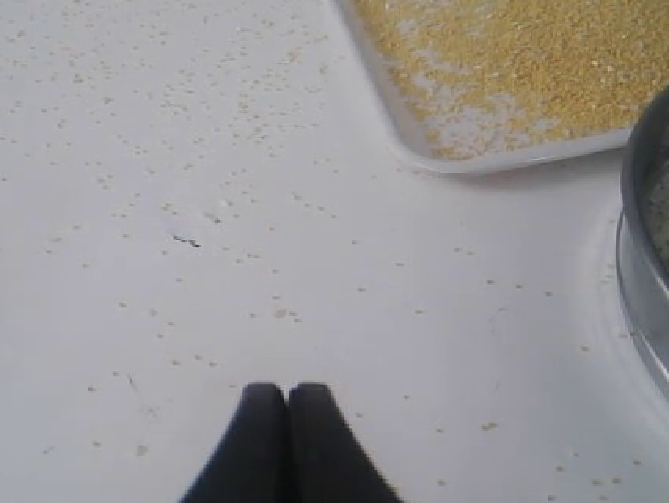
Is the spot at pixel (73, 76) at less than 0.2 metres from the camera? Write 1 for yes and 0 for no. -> 0
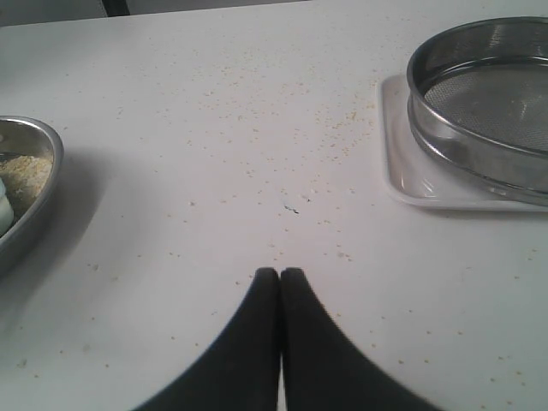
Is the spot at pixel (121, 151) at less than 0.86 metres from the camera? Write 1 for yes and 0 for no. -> 1
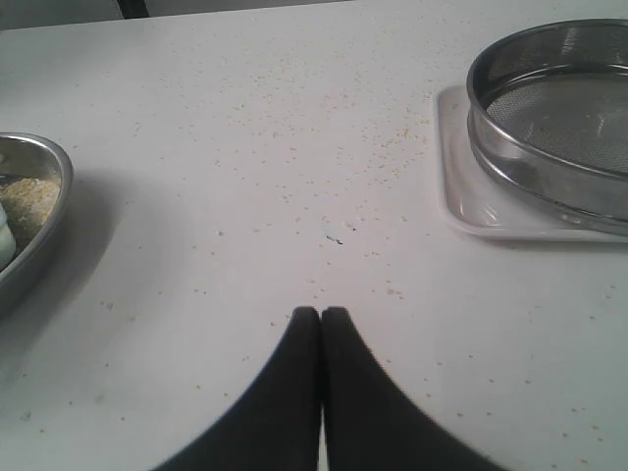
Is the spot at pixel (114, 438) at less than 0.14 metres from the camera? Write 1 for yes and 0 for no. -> 0
